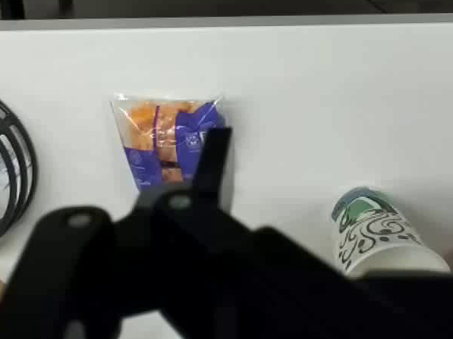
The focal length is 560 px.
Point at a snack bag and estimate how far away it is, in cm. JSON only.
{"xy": [169, 136], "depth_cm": 44.5}
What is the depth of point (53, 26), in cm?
44.3
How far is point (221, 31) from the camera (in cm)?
44.4
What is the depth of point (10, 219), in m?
0.455
